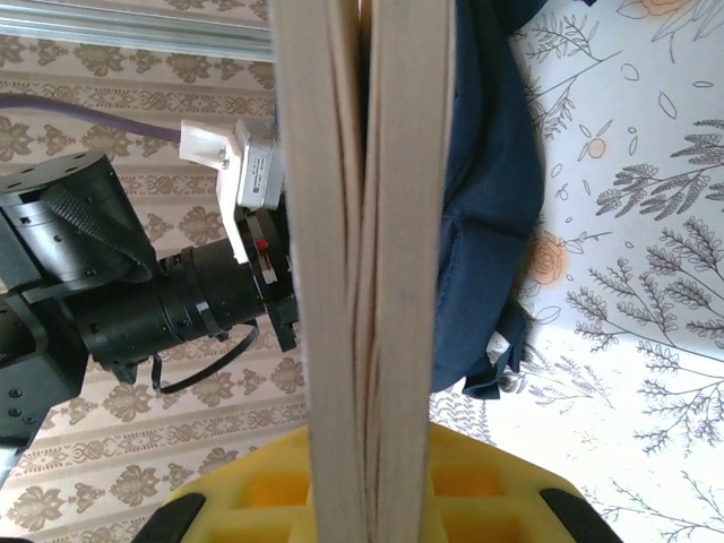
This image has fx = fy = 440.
Q1. How far into the scene is the point at x=16, y=423, counting from the camera?
A: 0.112 metres
B: 0.242 metres
C: 0.356 metres
D: 0.164 metres
A1. B

Q2. How far does the camera sit from the point at x=670, y=243?
A: 0.051 metres
B: 0.096 metres
C: 0.340 metres
D: 0.181 metres
A2. D

Q3. Depth check: which is nearer the camera, the point at x=620, y=406 or the point at x=670, y=153?
A: the point at x=620, y=406
B: the point at x=670, y=153
A3. B

Q4. Report the depth value at the point at x=656, y=428.
A: 0.332 metres
B: 0.192 metres
C: 0.111 metres
A4. B

Q5. What's the distance from my viewpoint to the point at x=43, y=212?
A: 0.210 metres
B: 0.117 metres
A5. A

Q6. Range to the point at x=635, y=434?
A: 0.202 metres
B: 0.096 metres
A6. A

Q7. Say how far the point at x=656, y=428 is from the point at x=43, y=212.
A: 0.300 metres
B: 0.183 metres
A7. A

